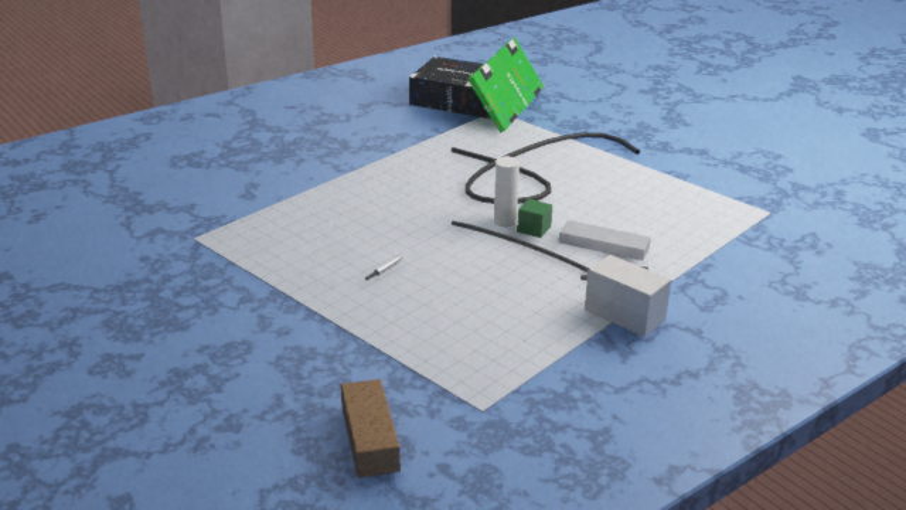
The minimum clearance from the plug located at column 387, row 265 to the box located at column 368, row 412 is 6.4in.
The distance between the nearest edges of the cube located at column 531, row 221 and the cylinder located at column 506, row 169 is 0.3in.
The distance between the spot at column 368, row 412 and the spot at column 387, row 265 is 8.7in.
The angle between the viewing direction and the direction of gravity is 59 degrees.
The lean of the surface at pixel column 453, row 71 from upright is 90 degrees.
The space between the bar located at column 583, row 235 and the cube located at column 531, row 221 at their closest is 0.6in.
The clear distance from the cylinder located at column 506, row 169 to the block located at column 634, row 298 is 5.5in.
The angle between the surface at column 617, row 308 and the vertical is 0 degrees.
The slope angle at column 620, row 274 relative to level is 1 degree.
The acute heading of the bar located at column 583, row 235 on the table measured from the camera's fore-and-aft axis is 68 degrees.
